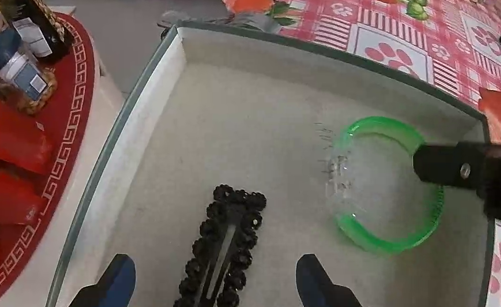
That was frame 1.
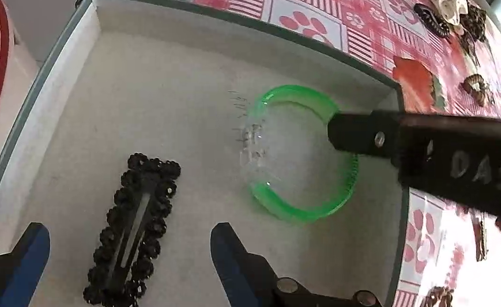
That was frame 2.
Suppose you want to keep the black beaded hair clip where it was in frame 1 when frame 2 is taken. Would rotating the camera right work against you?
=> yes
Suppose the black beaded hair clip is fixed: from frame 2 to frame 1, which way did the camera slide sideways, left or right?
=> left
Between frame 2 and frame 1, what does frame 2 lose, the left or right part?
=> left
